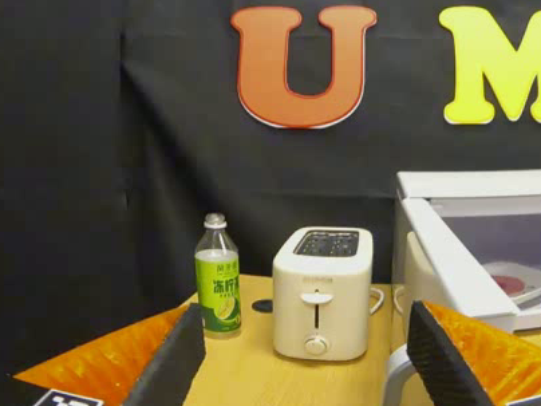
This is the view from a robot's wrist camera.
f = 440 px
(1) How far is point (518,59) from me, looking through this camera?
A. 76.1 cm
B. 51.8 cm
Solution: A
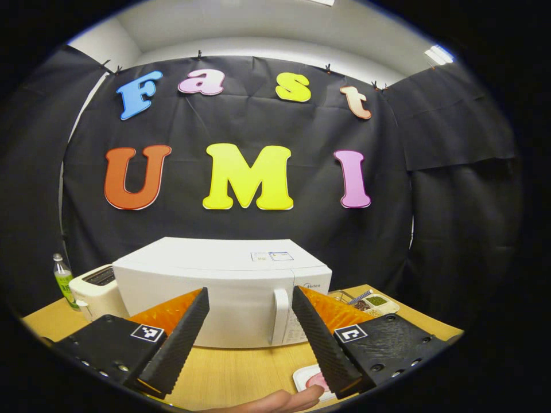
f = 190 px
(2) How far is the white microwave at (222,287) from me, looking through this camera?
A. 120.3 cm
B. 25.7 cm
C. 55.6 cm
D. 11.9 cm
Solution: B
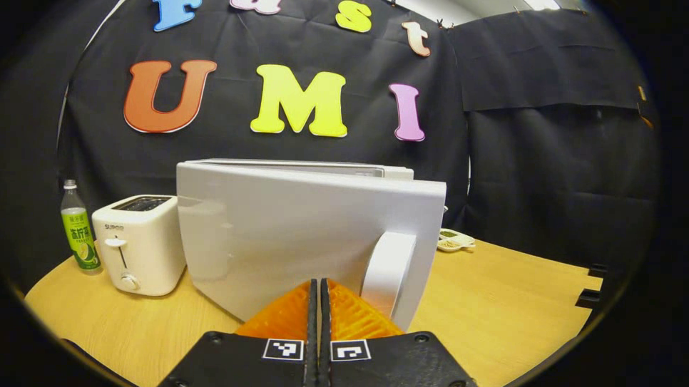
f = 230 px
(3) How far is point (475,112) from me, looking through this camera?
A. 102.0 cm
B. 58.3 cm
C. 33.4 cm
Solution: A
